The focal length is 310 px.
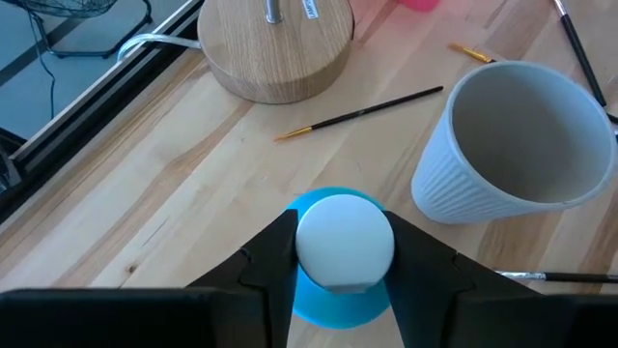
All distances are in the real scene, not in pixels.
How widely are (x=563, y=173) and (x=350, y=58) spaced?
7.94 inches

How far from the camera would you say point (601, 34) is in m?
0.310

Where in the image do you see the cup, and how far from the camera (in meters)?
(517, 145), 0.207 meters

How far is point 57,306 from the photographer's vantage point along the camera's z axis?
0.113ft

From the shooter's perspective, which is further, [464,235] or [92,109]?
[92,109]

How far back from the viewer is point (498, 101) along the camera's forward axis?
0.618ft

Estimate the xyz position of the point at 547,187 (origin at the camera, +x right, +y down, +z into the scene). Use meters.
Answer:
(0.136, 0.006, 0.179)

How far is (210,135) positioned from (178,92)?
58 millimetres

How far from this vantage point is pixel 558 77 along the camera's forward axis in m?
0.165

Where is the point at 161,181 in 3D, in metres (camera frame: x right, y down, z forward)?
(-0.126, 0.004, 0.263)

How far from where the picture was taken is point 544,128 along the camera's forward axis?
185mm

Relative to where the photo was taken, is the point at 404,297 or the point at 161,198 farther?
the point at 161,198

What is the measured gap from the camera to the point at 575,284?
231 millimetres

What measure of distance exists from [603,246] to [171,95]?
385 mm

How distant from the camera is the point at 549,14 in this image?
12.59 inches

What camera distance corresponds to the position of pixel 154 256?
0.243 m

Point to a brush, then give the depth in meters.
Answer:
(362,112), 0.282 meters

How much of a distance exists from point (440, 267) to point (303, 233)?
0.117ft

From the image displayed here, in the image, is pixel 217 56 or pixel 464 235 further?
pixel 217 56
